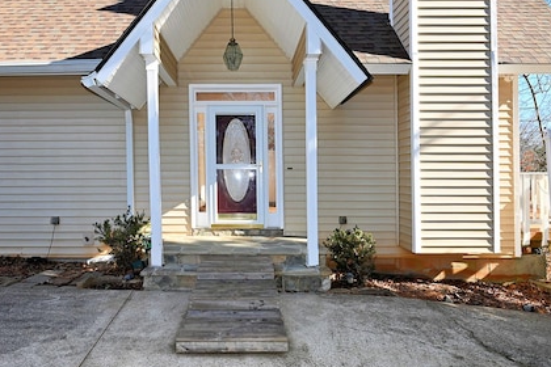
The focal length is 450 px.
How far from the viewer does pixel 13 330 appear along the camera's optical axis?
3557mm

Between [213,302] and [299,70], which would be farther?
[299,70]

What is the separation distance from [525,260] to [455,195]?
1.49 metres

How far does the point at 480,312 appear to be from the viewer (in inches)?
188

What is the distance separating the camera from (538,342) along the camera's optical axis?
4005mm

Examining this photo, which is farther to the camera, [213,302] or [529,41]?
[529,41]

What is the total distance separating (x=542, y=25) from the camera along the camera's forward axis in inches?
273

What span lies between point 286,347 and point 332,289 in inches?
79.9

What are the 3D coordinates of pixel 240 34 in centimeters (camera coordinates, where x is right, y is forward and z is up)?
(-52, 649, 216)

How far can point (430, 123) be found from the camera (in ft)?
19.8

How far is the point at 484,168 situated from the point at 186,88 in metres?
4.11

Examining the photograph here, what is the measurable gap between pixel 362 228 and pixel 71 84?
4.74m

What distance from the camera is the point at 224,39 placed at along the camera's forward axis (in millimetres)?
6452

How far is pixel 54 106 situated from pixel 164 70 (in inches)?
80.0

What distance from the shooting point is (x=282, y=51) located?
6531 millimetres

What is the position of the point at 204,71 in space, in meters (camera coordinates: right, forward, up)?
(-1.05, 6.41, 1.63)

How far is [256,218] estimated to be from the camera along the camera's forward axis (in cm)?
654

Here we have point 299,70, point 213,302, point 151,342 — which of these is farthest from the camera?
point 299,70

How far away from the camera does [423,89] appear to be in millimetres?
6034

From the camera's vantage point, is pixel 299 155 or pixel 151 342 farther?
pixel 299 155

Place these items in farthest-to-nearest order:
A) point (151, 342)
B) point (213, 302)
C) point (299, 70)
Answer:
1. point (299, 70)
2. point (213, 302)
3. point (151, 342)

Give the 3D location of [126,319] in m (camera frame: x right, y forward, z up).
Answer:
(-1.36, 3.95, -1.24)

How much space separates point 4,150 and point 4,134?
23 cm
